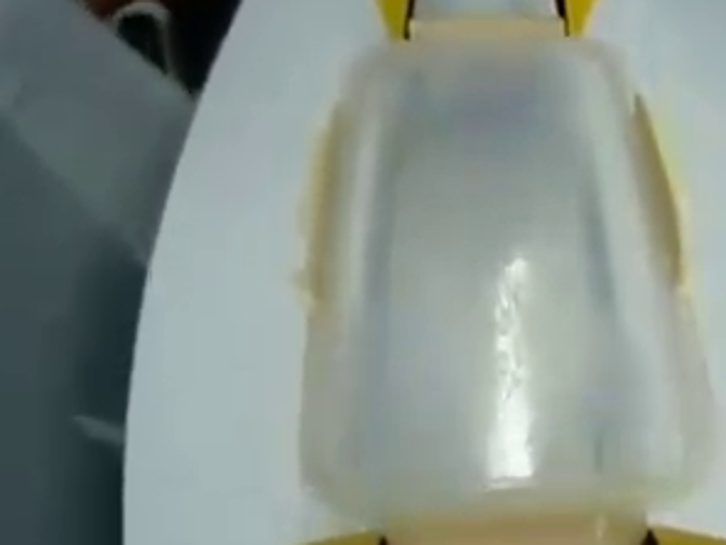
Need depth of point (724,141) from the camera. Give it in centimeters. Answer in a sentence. Point (724,141) sits about 23.9 centimetres away.
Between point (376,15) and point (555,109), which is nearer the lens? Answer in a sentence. Point (555,109) is nearer the lens.
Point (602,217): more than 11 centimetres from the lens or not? yes
